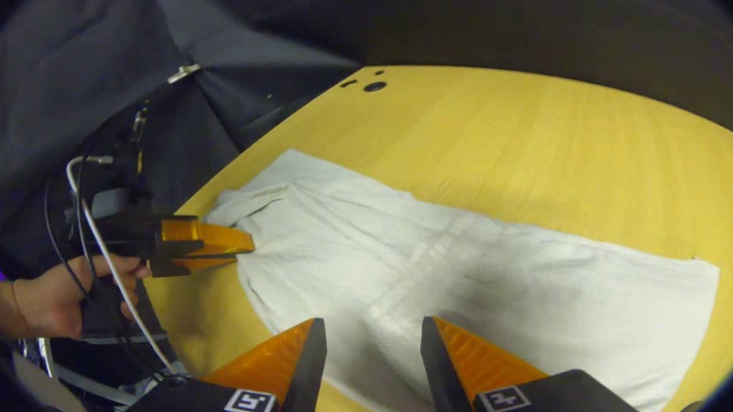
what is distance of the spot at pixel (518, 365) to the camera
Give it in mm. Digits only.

87

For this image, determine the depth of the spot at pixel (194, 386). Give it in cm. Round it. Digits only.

7

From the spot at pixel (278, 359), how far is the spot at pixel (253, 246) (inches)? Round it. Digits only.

9

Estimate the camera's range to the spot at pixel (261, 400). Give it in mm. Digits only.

66

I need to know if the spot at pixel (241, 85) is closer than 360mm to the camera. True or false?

False.

